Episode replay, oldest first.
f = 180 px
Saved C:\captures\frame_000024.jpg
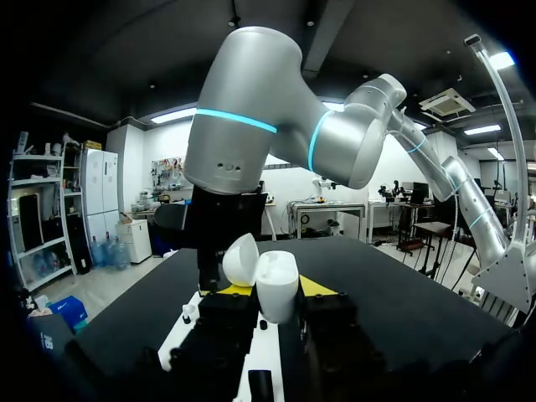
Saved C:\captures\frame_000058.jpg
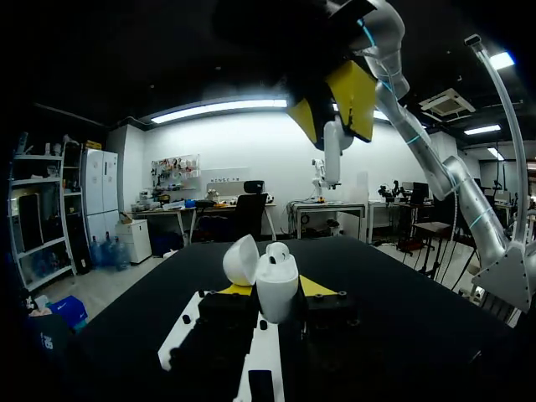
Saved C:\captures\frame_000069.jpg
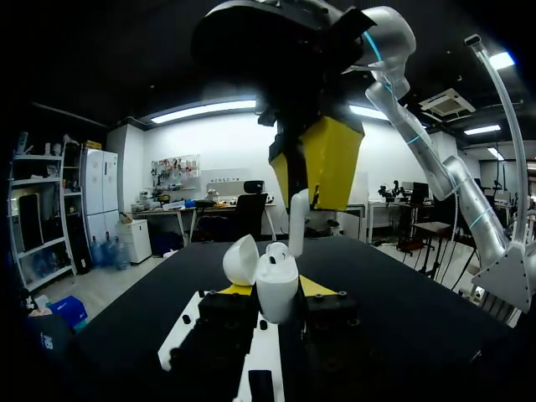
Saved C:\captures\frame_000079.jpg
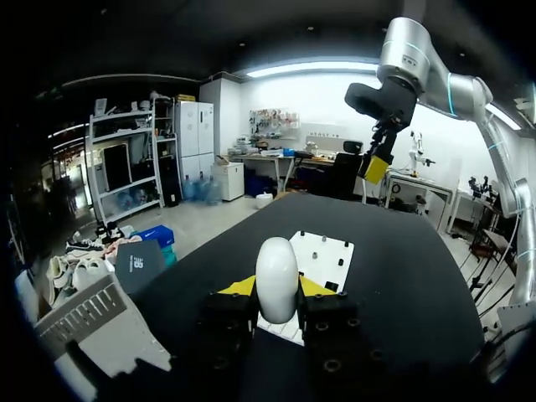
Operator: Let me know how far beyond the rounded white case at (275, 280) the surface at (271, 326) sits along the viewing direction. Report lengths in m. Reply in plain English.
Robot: 0.13 m, approximately.
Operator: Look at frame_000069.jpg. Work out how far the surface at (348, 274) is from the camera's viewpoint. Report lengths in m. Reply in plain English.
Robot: Looks like 0.38 m.
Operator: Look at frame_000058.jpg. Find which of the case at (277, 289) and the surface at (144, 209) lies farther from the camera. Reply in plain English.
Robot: The surface at (144, 209) is the farther one.
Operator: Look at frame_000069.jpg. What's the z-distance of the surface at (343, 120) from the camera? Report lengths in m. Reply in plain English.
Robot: That's 0.07 m.
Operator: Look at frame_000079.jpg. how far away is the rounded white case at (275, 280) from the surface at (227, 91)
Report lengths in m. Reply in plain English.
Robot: My estimate is 4.13 m.
